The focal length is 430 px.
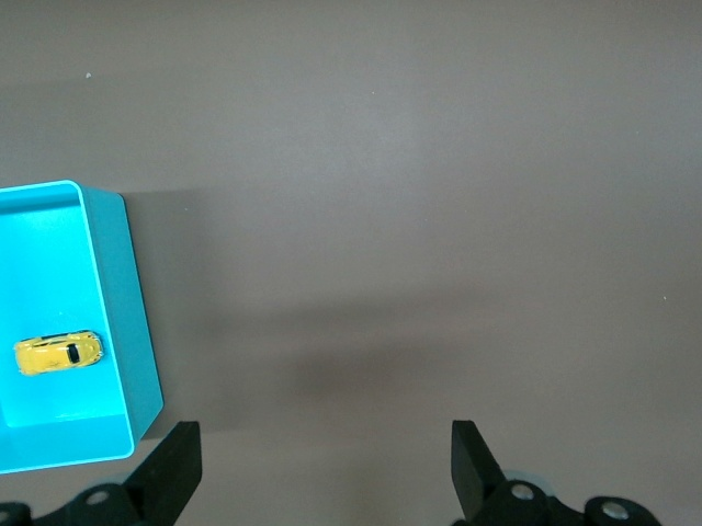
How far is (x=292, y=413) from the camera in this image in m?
0.596

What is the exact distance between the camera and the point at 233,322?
57.5 centimetres

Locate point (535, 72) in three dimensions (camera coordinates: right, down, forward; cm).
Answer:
(22.8, -24.6, 53.1)

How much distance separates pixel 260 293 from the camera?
1.869 ft

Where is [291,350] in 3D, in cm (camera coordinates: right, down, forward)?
(-8.6, 11.3, 58.2)

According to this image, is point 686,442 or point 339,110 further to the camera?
point 686,442

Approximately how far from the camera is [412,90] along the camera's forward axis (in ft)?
1.747

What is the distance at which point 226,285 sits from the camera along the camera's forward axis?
0.567 m

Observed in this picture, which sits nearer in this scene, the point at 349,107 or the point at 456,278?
the point at 349,107

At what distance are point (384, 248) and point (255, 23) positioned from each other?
322 millimetres

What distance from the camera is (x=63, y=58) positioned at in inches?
20.54

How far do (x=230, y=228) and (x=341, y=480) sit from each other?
0.391 metres

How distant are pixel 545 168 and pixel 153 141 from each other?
0.506 metres

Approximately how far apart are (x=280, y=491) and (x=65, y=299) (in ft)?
1.316

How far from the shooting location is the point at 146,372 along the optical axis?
545 millimetres

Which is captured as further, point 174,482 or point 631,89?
point 631,89

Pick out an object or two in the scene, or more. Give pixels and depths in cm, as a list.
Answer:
- turquoise bin (121, 318): 49.6 cm
- car (58, 353): 53.8 cm

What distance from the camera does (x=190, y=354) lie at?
22.90 inches
